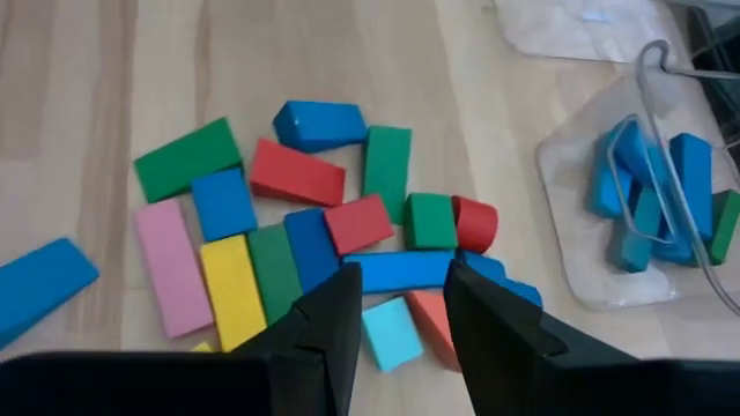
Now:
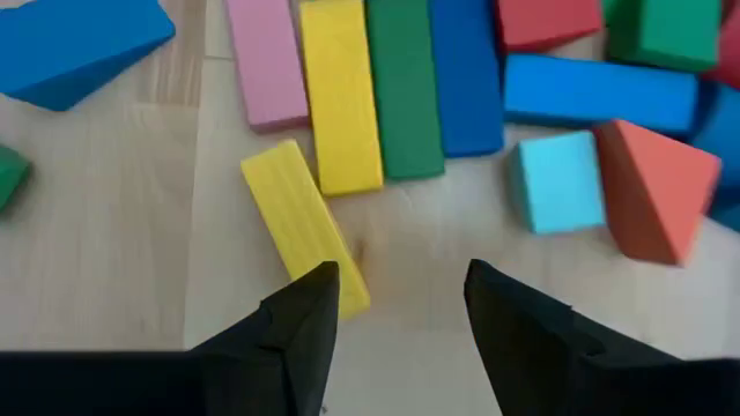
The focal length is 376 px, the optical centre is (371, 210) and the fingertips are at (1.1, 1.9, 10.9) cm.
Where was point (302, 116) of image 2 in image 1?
[208, 323]
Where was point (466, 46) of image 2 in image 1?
[317, 256]
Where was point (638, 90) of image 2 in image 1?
[424, 265]
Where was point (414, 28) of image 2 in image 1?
[281, 251]
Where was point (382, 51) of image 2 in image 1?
[262, 270]
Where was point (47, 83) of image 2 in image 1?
out of view
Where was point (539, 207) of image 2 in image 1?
[380, 351]
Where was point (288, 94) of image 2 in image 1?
[195, 306]
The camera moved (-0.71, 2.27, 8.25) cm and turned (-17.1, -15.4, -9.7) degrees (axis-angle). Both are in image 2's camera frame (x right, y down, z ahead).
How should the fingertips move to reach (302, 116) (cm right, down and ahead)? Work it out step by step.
Match in image 1: (208, 323)
Lens distortion: small
Without the rotation = (208, 323) rotated by (17.1, 15.4, 9.7) degrees = (316, 186)
Shift in y = 186 − 116 = 70 px
Pixels from centre = 186 − 210 = -24 px
Depth = (focal length × move down − pixels from centre × move ahead) / shift = (376 × 2.27 − (-24) × 8.25) / 70 = (853.52 − (-198)) / 70 = 1051.52 / 70 = 15.0 cm
Right of the camera = (x − centre x) × depth / focal length = (302 − 371) × 15.0 / 376 = -2.8 cm
Down from the camera = (y − centre y) × depth / focal length = (116 − 210) × 15.0 / 376 = -3.8 cm
Offset = (right, down, depth) − fingertips = (-2.8, -3.8, 15.0) − (1.1, 1.9, 10.9) = (-3.9, -5.7, 4.1) cm
Between the fingers? no
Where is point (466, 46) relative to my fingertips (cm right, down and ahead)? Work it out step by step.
Match in image 1: (317, 256)
Lens distortion: small
Without the rotation = (317, 256) rotated by (17.1, 15.4, 9.7) degrees = (422, 142)
Shift in y = 142 − 46 = 96 px
Pixels from centre = 142 − 210 = -68 px
Depth = (focal length × move down − pixels from centre × move ahead) / shift = (376 × 2.27 − (-68) × 8.25) / 96 = (853.52 − (-561)) / 96 = 1414.52 / 96 = 14.7 cm
Right of the camera = (x − centre x) × depth / focal length = (466 − 371) × 14.7 / 376 = 3.7 cm
Down from the camera = (y − centre y) × depth / focal length = (46 − 210) × 14.7 / 376 = -6.4 cm
Offset = (right, down, depth) − fingertips = (3.7, -6.4, 14.7) − (1.1, 1.9, 10.9) = (2.6, -8.3, 3.8) cm
Between the fingers? no
